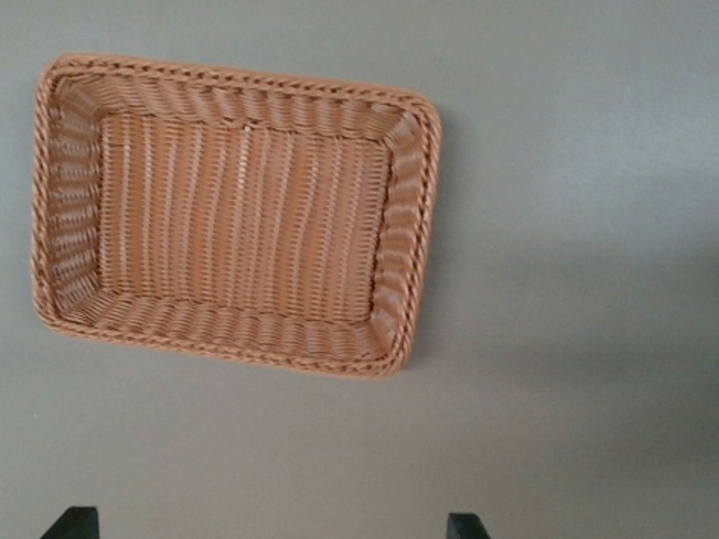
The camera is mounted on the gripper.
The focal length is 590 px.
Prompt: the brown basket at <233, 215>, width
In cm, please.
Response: I'd say 24.2 cm.

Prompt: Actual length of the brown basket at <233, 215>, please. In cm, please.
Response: Best guess, 34.6 cm.

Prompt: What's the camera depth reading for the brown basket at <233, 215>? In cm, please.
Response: 56.4 cm.

